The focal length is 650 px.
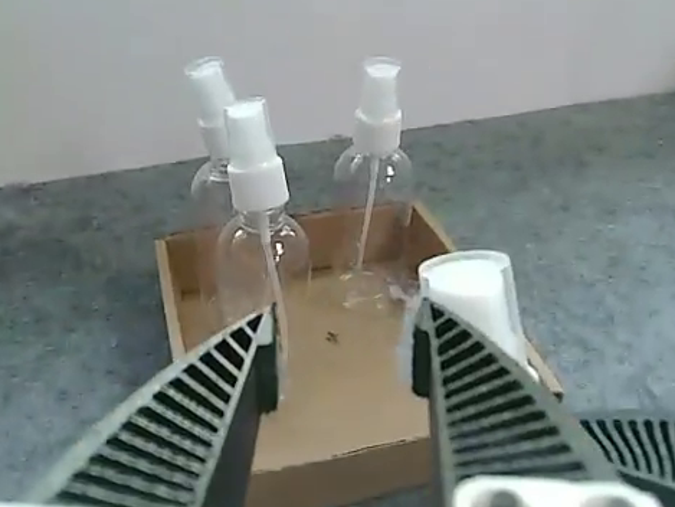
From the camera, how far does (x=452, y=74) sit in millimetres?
518

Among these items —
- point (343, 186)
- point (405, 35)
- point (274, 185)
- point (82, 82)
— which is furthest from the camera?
point (405, 35)

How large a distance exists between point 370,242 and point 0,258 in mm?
223

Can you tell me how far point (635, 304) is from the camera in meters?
0.380

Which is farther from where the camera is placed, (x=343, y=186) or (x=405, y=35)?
(x=405, y=35)

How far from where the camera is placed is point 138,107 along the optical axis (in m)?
0.445

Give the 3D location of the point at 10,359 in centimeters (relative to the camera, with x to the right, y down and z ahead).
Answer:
(-16.5, 5.3, 32.8)

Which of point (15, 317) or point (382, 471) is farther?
point (15, 317)

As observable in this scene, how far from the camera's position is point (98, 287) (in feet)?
1.218

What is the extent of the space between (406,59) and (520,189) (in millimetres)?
131

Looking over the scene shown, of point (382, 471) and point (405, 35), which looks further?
point (405, 35)

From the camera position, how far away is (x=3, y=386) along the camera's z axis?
1.029 ft

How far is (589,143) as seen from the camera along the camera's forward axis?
1.746ft

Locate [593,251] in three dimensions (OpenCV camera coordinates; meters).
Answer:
(0.161, -0.002, 0.417)

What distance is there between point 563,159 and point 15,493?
42.6 centimetres

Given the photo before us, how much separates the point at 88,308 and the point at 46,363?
0.134 ft

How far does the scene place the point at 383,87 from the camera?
287 millimetres

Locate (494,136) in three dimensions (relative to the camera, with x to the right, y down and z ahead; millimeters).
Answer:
(129, -97, 536)

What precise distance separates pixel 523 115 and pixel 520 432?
514 mm

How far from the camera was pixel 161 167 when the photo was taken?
475mm

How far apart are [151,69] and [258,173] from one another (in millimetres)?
231

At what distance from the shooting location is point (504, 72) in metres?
0.535

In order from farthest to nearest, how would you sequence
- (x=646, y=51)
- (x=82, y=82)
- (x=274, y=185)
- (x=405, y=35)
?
(x=646, y=51) > (x=405, y=35) > (x=82, y=82) > (x=274, y=185)
